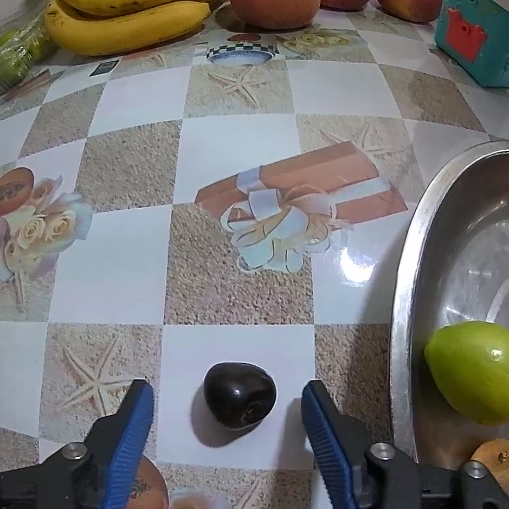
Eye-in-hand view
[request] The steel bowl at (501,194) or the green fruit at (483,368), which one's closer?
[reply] green fruit
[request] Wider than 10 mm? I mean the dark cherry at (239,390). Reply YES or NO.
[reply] YES
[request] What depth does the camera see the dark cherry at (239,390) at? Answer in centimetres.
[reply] 11.4
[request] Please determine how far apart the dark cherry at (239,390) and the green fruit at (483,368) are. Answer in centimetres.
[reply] 9.1
